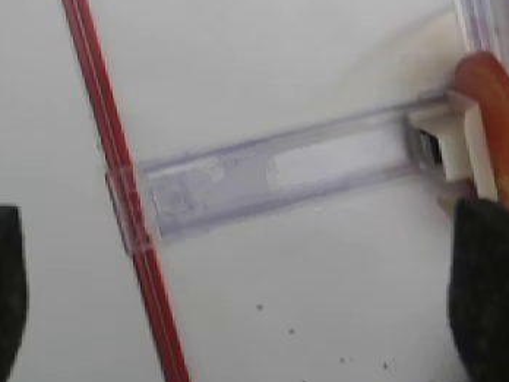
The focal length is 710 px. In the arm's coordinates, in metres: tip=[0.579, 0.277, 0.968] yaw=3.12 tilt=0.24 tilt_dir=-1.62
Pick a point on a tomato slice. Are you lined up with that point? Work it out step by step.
Tomato slice: at (481, 78)
Where the gripper would land: (229, 93)
Gap right in the picture ≈ 0.092 m
Gap up in the picture ≈ 0.013 m
Picture right, in the arm's axes = (cos(yaw), sin(yaw)) = (cos(3.12), sin(3.12)) = (-1.000, 0.022)
Picture up, in the arm's axes = (-sin(yaw), cos(yaw)) = (-0.022, -1.000)
Move = gap right × picture right + gap up × picture up = 0.092 × (-1.000, 0.022) + 0.013 × (-0.022, -1.000) = (-0.092, -0.011) m
Goal = tip + move = (0.579, 0.277) + (-0.092, -0.011) = (0.487, 0.266) m
Length of the move = √((-0.092)² + (-0.011)²) = 0.093 m
Lined up (within 0.02 m)? 0.093 ≥ 0.02, so no
